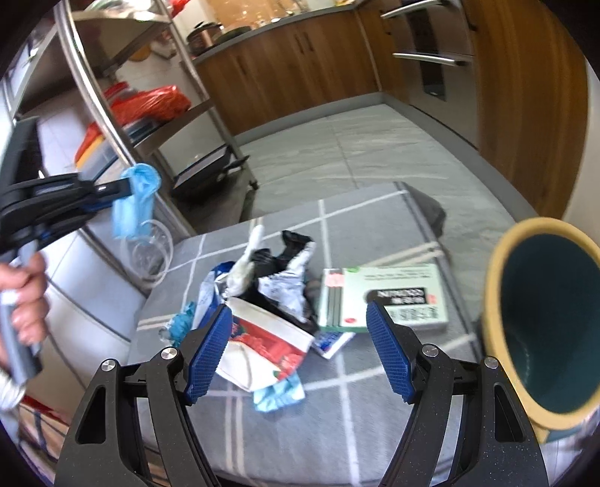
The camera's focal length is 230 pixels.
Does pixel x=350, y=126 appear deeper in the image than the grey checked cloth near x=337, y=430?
Yes
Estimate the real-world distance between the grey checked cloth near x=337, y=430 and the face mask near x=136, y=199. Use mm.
282 mm
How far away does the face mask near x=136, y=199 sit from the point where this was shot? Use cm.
17.0 cm
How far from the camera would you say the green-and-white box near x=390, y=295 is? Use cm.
21.2 cm
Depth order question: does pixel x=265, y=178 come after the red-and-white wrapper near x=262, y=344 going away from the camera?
Yes
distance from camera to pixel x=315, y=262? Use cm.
31.3 cm
